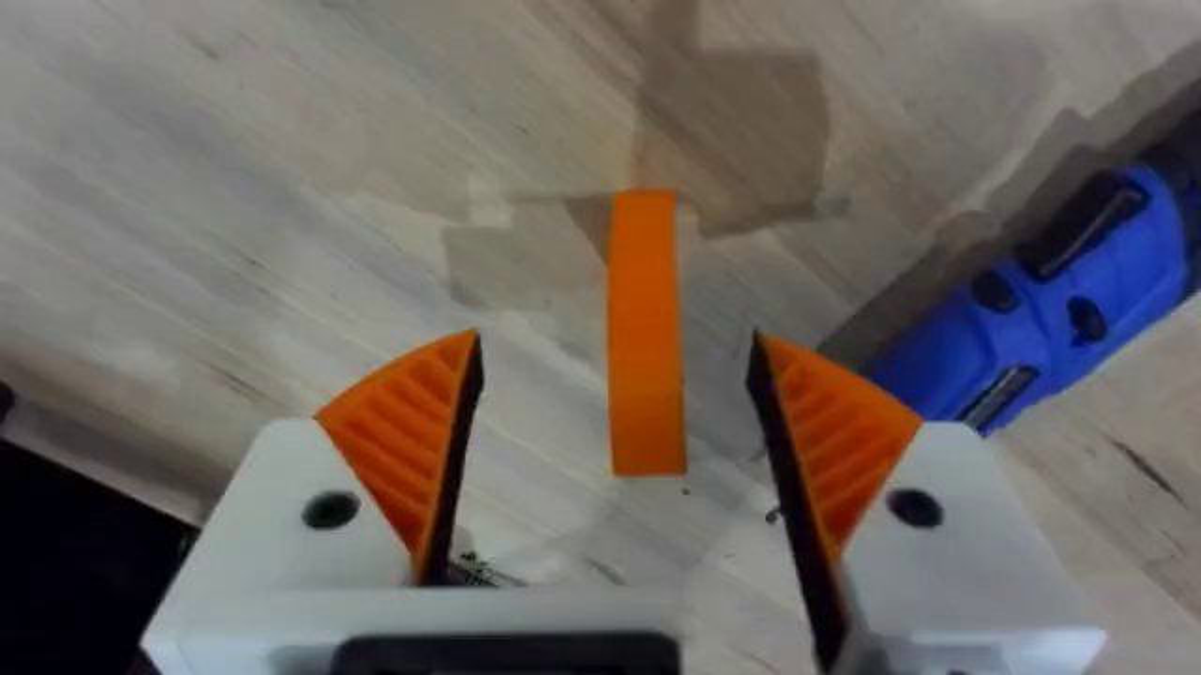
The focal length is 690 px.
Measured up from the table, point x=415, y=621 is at 17 centimetres.
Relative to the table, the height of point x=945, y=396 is 4 centimetres.
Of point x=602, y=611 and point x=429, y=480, point x=429, y=480 is lower.
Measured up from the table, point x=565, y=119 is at 0 centimetres.
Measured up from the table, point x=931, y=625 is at 17 centimetres.
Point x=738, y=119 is 0 centimetres above the table.
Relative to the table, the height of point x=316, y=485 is 15 centimetres.
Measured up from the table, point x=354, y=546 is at 16 centimetres.
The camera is 21 centimetres above the table.
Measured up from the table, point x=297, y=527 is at 16 centimetres.
